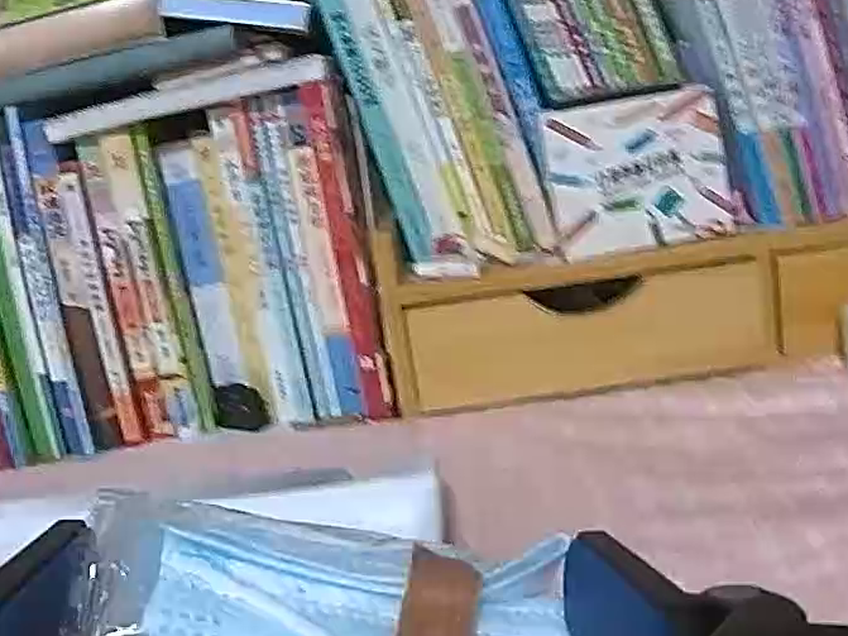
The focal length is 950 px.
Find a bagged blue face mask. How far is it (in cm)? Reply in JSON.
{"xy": [183, 578], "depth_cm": 12.6}
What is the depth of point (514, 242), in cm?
64.3
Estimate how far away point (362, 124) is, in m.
0.62
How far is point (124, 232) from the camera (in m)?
0.65
